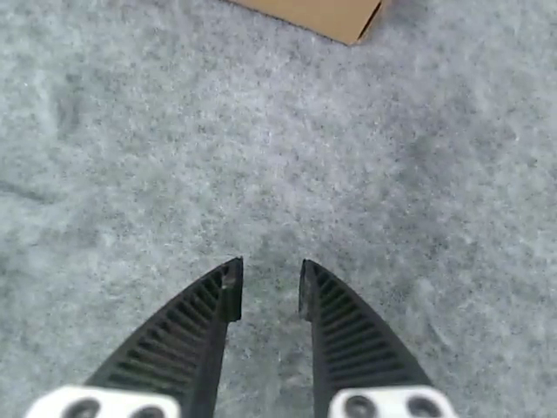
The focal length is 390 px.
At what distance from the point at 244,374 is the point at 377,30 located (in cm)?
14.4

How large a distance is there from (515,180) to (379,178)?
0.058 m

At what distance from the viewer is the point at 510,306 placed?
0.154 metres

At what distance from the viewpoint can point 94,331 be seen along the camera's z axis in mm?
132

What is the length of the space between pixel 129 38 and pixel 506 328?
0.182m

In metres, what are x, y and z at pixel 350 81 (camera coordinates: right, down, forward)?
(0.026, -0.052, 0.158)

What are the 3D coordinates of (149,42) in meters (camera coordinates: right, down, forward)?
(-0.052, -0.064, 0.150)

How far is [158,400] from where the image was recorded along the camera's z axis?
0.241 feet

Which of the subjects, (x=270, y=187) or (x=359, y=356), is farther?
(x=270, y=187)

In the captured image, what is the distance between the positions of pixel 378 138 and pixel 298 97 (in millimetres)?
35

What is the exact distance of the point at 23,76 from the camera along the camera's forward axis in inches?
5.60

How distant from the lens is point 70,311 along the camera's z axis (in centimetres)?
13.2

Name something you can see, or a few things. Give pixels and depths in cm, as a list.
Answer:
- box (322,13): 14.9 cm

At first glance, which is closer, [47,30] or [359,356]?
[359,356]

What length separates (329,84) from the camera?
0.157 metres

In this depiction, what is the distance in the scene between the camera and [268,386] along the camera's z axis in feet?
0.449

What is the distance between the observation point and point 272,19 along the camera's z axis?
0.159m
